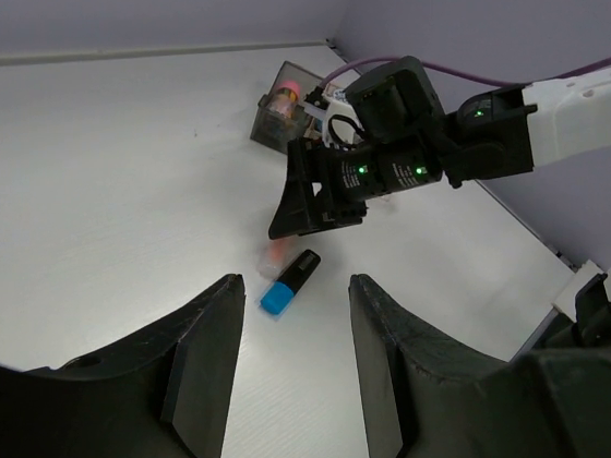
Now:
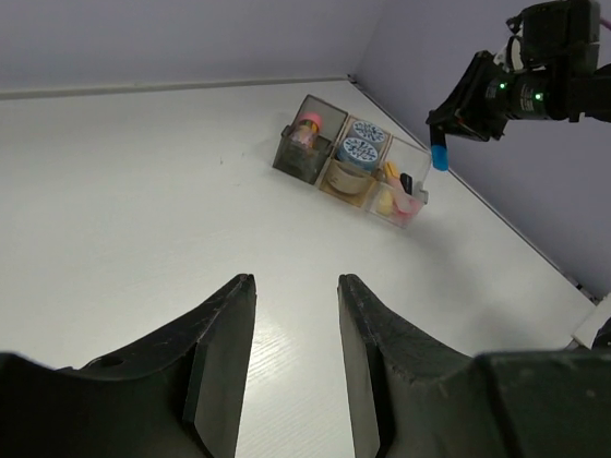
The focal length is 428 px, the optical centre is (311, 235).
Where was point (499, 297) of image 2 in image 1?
[481, 267]
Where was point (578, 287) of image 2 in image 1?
[558, 255]
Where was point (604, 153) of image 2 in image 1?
hidden
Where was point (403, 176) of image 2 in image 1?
hidden
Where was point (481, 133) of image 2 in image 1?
moved
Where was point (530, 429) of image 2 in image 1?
on the gripper
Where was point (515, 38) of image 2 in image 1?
moved
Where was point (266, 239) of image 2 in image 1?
[246, 215]
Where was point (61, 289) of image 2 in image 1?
[28, 276]
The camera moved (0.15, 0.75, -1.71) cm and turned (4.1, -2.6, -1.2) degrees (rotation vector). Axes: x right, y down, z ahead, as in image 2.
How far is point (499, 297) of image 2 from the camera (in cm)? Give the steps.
Match in image 1: (481, 267)
Lens distortion: small
With the camera's turn undone = (481, 267) rotated by (-4.1, 2.6, 1.2) degrees = (504, 303)
Shift in y = 303 - 297 = 6 px, too small to triangulate
Estimated depth: about 65.5 cm
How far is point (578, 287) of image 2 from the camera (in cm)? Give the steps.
Match in image 1: (558, 255)
Lens distortion: small
With the camera's turn undone = (558, 255) rotated by (-4.1, 2.6, 1.2) degrees = (586, 292)
Shift in x = 586 - 578 = 8 px, too small to triangulate
Estimated depth: about 76.8 cm
